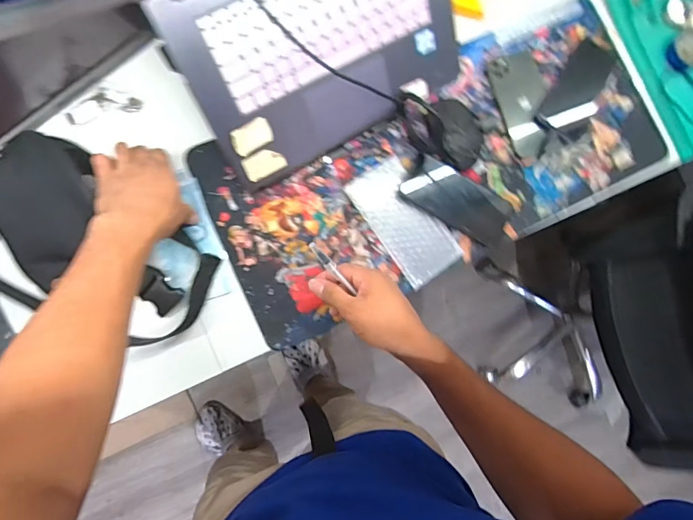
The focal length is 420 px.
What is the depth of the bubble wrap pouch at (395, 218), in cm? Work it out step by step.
Edge pixels: (368, 170), (441, 273)
Physical size ≈ 17.7 cm
Size in the image = √((441 - 368)² + (273 - 170)²) = 126 px
Depth = focal length × physical size / size in the image = 420 × 17.7 / 126 = 59.0 cm
